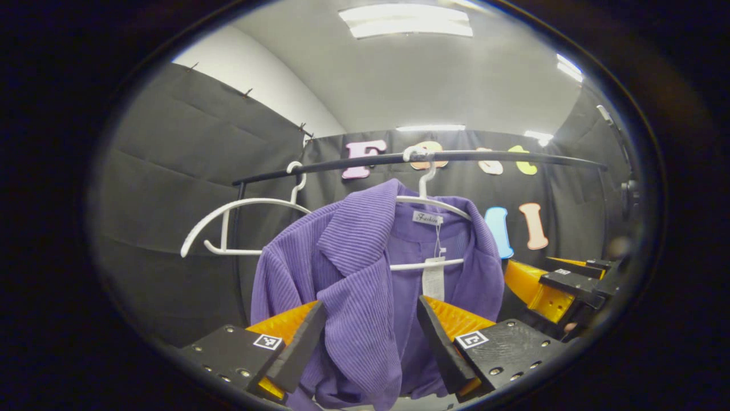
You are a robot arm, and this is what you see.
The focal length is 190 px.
So how far away from us is the point at column 243, row 150 in this picture? Reply in plain English.

40.3 inches from the camera.

At what distance from the camera does the black rail at pixel column 485, row 155 appear? Reply in plain English.

It's 10.8 inches away.

What's the extra depth of the point at column 397, row 198 beyond the point at column 362, row 253? Reply in plain English.

About 2.8 inches.

Measure the straight-line distance from the black rail at pixel column 485, row 155 to the point at column 392, row 70. Reply in plain English.

Close to 92.3 inches.

What distance is the purple ribbed cardigan at pixel column 354, row 251 from the camera at? Reply in plain English.

The purple ribbed cardigan at pixel column 354, row 251 sits about 8.0 inches away.

Estimate depth: the point at column 374, row 286. Reply in plain English.

I'd estimate 7.4 inches.

For this image, determine the depth of the point at column 392, row 70. Reply in plain English.

The point at column 392, row 70 sits about 65.9 inches away.

